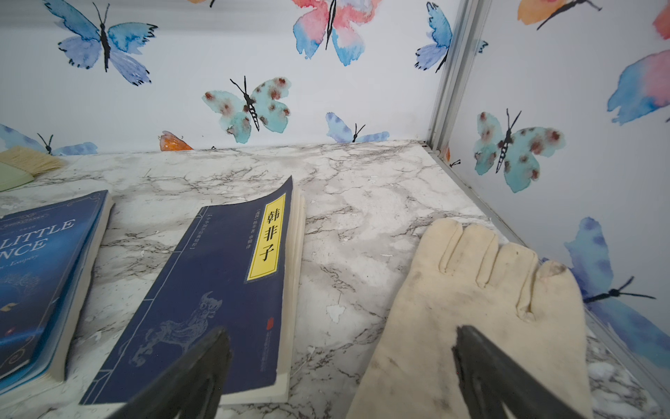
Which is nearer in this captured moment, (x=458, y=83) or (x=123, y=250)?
(x=123, y=250)

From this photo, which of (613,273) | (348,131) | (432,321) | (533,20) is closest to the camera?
(432,321)

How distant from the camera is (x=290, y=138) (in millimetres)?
478

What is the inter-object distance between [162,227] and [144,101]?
0.261 meters

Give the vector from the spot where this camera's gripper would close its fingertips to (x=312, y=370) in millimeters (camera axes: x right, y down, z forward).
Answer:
(-18, 59, 74)

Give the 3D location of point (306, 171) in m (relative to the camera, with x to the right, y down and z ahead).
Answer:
(-0.047, -0.055, 0.376)

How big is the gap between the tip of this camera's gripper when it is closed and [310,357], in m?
0.099

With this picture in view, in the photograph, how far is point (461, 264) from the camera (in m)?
0.224

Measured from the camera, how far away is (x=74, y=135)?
0.409 m

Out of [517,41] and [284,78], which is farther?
[284,78]

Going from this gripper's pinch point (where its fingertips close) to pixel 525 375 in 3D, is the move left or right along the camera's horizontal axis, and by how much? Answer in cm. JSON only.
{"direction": "right", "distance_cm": 5.5}

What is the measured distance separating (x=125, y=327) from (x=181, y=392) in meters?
0.173

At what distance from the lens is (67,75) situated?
36.2 cm

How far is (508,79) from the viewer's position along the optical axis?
0.337 meters

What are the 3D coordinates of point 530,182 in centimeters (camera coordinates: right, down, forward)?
(26.3, -3.3, 31.6)

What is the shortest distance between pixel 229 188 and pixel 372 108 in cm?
30.7

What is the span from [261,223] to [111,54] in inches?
14.48

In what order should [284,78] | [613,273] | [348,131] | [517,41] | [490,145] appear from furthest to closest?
1. [348,131]
2. [284,78]
3. [490,145]
4. [517,41]
5. [613,273]

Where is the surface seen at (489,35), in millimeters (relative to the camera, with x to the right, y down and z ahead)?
(239, -252, 365)

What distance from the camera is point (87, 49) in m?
0.349

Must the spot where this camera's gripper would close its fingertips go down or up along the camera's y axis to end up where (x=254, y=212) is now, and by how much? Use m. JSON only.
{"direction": "up", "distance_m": 0.046}

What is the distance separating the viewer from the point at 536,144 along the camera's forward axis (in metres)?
0.305

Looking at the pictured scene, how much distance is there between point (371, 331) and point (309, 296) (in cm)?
6.0

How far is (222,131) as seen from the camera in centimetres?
44.8

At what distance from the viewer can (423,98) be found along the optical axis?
47.1cm

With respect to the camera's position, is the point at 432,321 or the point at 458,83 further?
the point at 458,83

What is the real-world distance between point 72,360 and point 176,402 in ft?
0.591
